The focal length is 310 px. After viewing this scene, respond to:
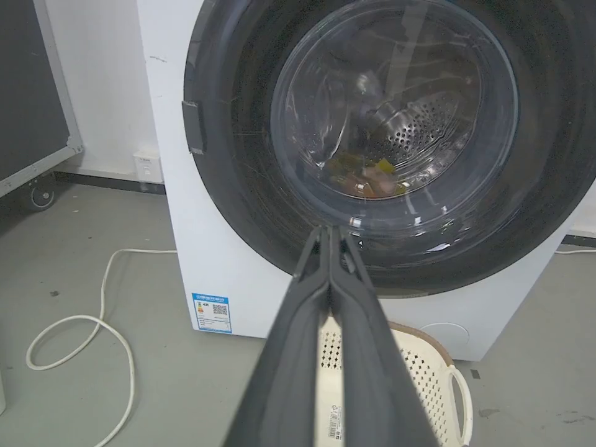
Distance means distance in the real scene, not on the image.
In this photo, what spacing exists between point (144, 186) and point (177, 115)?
853mm

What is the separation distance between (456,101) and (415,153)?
8.7 cm

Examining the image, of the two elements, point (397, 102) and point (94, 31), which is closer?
point (397, 102)

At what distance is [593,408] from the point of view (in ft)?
1.793

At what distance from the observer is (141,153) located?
1.070 meters

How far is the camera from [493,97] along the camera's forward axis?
34.7 cm

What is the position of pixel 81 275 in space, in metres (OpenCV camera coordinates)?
(-0.551, 0.134, 0.825)

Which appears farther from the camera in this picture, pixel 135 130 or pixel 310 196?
pixel 135 130

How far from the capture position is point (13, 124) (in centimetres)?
85.2

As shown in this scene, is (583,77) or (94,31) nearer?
(583,77)

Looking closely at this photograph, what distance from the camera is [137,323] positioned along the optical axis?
709mm

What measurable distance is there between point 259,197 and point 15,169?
0.865m

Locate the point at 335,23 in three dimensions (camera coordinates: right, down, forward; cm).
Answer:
(4.1, -22.4, 32.7)

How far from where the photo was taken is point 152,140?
1.042 m

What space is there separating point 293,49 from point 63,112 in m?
0.985

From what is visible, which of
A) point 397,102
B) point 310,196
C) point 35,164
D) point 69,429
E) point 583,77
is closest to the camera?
point 583,77

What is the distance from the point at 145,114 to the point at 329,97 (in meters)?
0.809

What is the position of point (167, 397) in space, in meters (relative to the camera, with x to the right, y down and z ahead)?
(-0.237, 0.315, 0.577)

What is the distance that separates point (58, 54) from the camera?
924 mm

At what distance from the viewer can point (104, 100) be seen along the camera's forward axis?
993 mm

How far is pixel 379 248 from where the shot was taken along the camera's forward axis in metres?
0.443

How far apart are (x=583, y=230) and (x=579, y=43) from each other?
3.458ft

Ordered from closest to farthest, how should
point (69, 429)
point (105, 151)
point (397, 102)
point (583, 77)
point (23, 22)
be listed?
point (583, 77)
point (397, 102)
point (69, 429)
point (23, 22)
point (105, 151)
